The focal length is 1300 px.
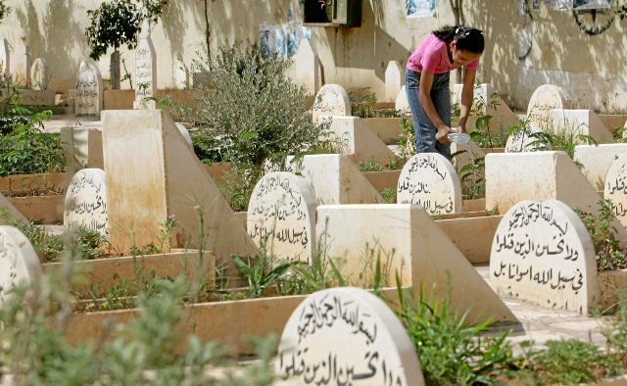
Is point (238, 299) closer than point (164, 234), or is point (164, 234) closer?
point (238, 299)

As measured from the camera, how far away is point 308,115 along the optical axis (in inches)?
527

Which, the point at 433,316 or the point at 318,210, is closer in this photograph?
the point at 433,316

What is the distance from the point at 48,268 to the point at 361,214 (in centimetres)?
167

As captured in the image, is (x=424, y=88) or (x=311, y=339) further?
(x=424, y=88)

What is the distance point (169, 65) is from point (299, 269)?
2050 cm

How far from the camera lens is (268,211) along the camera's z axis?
8523mm

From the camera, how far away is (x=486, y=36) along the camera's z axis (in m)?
19.4

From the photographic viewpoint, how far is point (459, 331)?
499 centimetres

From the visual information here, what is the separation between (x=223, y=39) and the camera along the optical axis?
2511cm

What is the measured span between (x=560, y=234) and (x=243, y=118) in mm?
6268

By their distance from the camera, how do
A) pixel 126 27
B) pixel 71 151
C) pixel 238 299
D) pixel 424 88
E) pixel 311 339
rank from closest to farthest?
pixel 311 339
pixel 238 299
pixel 424 88
pixel 71 151
pixel 126 27

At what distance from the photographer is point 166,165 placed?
7.81 m

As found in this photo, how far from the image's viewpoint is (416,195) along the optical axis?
32.9 ft

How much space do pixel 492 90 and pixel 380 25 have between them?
218 inches

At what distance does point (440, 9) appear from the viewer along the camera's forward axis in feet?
65.9

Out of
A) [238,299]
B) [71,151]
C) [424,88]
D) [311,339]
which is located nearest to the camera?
[311,339]

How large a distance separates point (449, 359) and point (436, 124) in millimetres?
4974

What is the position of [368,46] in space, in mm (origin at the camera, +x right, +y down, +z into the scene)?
(933, -2470, 21859)

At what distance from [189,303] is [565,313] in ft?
7.23

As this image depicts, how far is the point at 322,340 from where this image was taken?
4637 mm

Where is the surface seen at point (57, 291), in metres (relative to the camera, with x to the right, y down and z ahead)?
(-0.73, 0.28, 3.70)

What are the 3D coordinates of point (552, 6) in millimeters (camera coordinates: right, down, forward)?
(3315, -2593, 18016)
